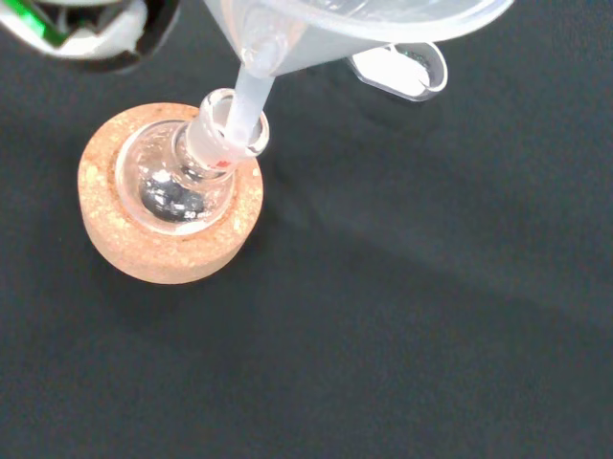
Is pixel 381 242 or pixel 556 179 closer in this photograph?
pixel 381 242

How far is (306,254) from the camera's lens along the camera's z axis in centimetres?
29.6

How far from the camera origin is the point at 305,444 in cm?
26.5

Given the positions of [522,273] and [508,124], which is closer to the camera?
[522,273]

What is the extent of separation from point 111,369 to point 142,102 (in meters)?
0.132

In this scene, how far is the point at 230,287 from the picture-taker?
10.98 inches

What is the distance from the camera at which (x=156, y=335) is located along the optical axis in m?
0.262

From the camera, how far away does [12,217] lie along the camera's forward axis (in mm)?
260

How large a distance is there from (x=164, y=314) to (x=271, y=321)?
5.0 centimetres

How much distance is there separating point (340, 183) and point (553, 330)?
143 mm

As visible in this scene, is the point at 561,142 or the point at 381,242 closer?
the point at 381,242

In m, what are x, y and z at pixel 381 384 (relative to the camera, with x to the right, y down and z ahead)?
(0.035, 0.075, 0.285)

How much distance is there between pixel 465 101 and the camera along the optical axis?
361 mm

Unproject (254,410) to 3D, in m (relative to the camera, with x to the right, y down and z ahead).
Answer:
(-0.025, 0.081, 0.264)

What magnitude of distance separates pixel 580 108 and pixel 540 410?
201 millimetres

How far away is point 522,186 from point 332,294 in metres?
0.142

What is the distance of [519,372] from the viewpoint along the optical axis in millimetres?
310

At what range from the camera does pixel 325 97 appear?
33.1 cm

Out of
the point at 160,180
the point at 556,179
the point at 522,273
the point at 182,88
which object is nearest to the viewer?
the point at 160,180

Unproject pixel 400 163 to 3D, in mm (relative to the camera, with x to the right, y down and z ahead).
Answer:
(52, -38, 332)

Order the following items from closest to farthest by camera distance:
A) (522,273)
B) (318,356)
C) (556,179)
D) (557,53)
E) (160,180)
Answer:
(160,180), (318,356), (522,273), (556,179), (557,53)

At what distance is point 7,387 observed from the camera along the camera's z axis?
0.781 ft

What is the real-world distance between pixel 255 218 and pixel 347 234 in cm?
6.3
